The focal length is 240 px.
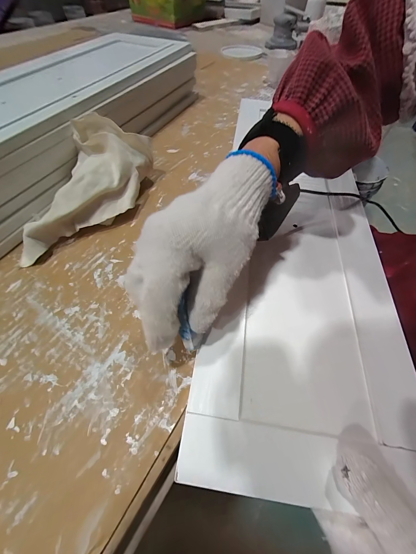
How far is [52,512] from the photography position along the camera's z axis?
15.1 cm

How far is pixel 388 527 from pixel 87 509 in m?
0.178

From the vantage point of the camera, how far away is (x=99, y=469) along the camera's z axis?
16.4 centimetres

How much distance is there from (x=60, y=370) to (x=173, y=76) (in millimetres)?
498

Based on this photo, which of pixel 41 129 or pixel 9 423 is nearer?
pixel 9 423

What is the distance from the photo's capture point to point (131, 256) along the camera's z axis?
268 mm

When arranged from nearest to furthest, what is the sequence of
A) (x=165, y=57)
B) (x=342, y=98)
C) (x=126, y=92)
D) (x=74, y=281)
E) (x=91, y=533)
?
1. (x=91, y=533)
2. (x=342, y=98)
3. (x=74, y=281)
4. (x=126, y=92)
5. (x=165, y=57)

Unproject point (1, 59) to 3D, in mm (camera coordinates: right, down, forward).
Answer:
(-691, -726, 796)

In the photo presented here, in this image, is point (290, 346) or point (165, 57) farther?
point (165, 57)

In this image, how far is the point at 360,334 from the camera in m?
0.215

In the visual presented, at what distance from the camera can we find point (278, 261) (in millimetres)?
257

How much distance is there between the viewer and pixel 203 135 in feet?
1.388

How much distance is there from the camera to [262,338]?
0.689 ft

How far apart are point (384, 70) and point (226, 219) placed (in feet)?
0.568

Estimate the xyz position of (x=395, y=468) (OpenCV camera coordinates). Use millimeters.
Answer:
(126, 128, 160)

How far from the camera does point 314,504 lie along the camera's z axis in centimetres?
15.0

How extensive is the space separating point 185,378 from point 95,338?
89mm

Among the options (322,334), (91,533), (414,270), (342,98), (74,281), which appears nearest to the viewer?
(91,533)

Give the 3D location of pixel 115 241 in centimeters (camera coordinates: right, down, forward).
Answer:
(-10.8, -4.1, 28.1)

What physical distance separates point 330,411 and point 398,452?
0.153ft

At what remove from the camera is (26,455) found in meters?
0.167

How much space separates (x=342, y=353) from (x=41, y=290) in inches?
11.47

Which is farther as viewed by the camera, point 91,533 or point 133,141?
point 133,141
